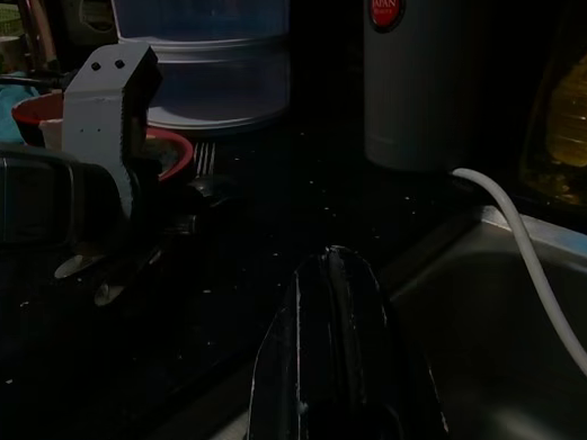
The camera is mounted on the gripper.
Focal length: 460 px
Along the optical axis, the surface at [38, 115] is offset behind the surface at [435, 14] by 61 millimeters.
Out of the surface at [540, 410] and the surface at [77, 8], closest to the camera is the surface at [540, 410].
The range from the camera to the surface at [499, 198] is 411 millimeters.
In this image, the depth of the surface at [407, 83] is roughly 413 millimeters.
